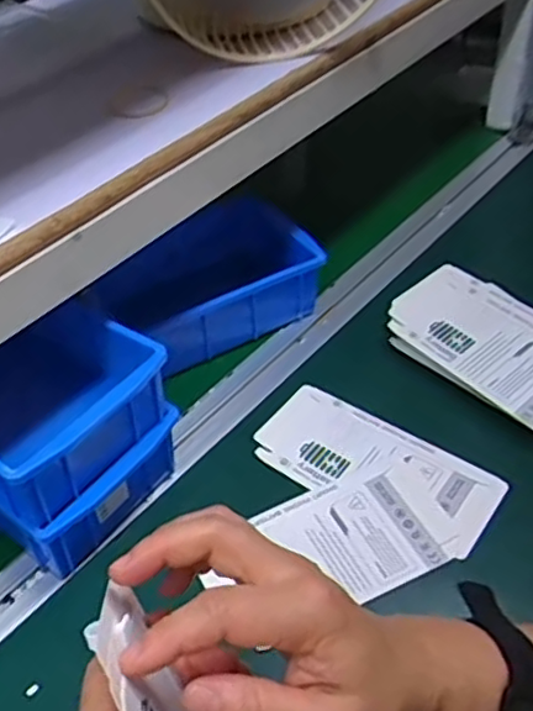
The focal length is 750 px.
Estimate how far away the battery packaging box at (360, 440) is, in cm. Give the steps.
Endpoints: (269, 418), (486, 526)
Real span ≈ 18.1 cm
Span in pixels = √((486 - 269)² + (526 - 418)²) = 242 px
Distance from the camera = focal length · real span / span in pixels = 750 · 18.1 / 242 = 56.1 cm
